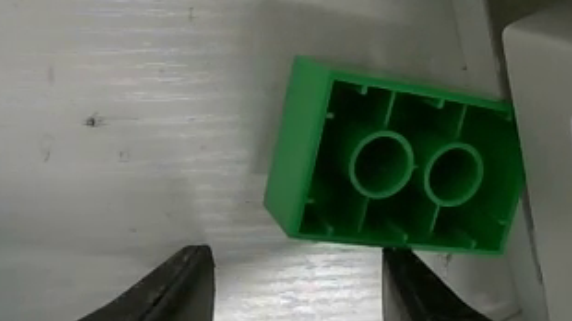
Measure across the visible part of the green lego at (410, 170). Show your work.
True span ≈ 5.0 cm
Endpoints: (278, 142), (520, 194)
Span in the image = sqrt((520 - 278)^2 + (194 - 142)^2) = 248 px
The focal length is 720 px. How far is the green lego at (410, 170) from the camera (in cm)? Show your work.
Depth = focal length * true span / span in the image = 720 * 5.0 / 248 = 14.5 cm
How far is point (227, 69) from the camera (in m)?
0.142
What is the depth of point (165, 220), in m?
0.148
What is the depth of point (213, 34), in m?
0.139
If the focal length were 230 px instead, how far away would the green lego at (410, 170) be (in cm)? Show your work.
Depth = focal length * true span / span in the image = 230 * 5.0 / 248 = 4.6 cm
